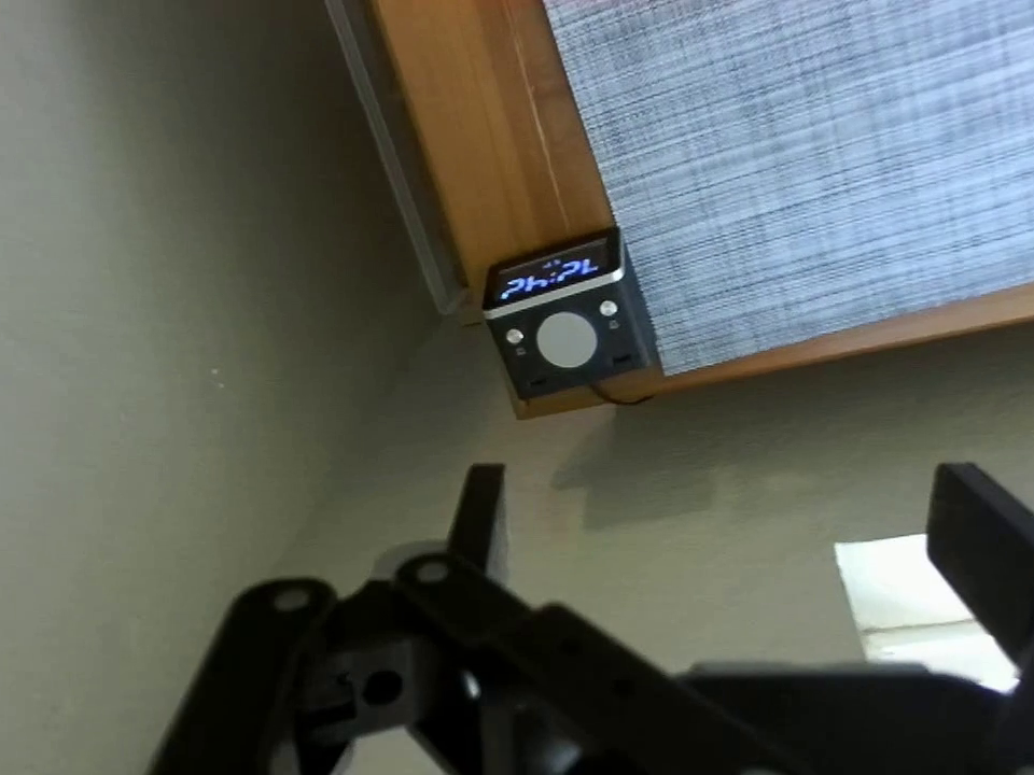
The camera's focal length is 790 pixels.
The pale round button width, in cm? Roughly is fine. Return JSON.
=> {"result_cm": 4}
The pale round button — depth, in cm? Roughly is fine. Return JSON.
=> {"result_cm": 52}
